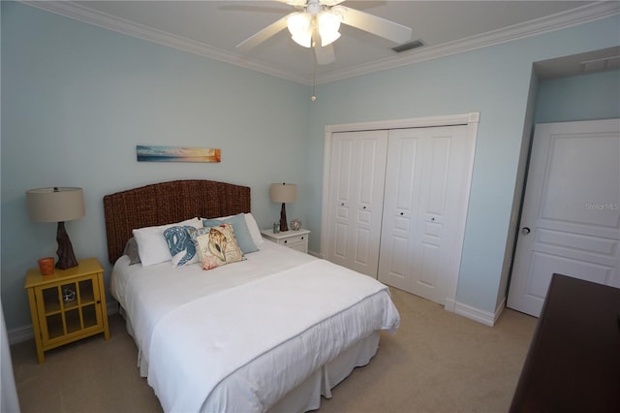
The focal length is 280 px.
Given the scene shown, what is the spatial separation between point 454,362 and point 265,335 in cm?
167

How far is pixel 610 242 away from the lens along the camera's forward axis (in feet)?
8.25

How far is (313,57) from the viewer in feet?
10.4

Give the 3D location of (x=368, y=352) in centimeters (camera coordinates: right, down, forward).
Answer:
(45, 111, 213)

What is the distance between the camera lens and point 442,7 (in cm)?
207

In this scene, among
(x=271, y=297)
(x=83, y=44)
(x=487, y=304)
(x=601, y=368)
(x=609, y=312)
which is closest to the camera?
(x=601, y=368)

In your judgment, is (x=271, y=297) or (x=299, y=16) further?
(x=271, y=297)

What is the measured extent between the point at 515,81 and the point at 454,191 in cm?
108

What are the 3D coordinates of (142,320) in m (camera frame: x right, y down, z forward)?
(-1.05, 0.71, 1.75)

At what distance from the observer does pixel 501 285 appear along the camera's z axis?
2811mm

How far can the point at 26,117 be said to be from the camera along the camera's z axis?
215cm

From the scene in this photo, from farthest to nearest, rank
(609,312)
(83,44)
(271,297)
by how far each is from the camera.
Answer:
(83,44), (271,297), (609,312)

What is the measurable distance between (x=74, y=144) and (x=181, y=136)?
35.2 inches

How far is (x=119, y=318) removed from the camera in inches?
103

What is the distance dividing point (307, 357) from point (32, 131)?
266 cm

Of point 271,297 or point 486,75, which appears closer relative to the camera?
point 271,297

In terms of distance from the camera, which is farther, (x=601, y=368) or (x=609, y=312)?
(x=609, y=312)

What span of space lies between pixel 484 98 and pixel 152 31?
3146mm

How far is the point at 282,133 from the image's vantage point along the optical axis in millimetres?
3854

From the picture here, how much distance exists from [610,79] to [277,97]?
3348mm

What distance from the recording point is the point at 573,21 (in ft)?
6.98

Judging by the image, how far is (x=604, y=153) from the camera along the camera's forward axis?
97.3 inches

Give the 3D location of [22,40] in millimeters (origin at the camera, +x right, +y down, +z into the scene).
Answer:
(-2152, -1245, 2084)
